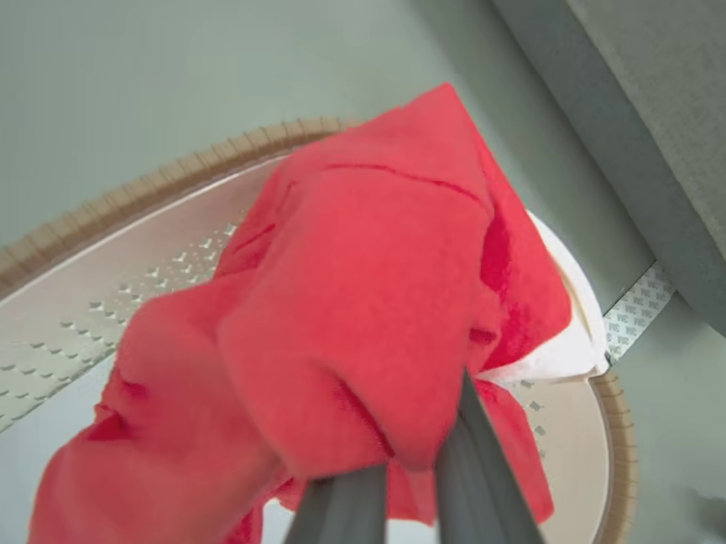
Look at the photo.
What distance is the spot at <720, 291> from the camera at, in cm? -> 29 centimeters
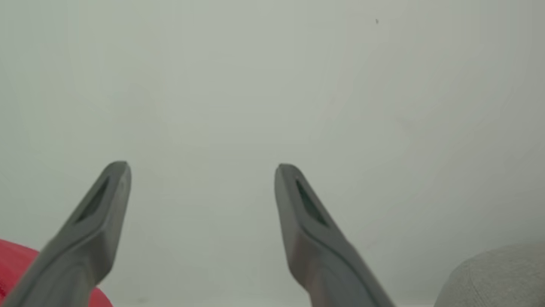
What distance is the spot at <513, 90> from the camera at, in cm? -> 60 centimeters
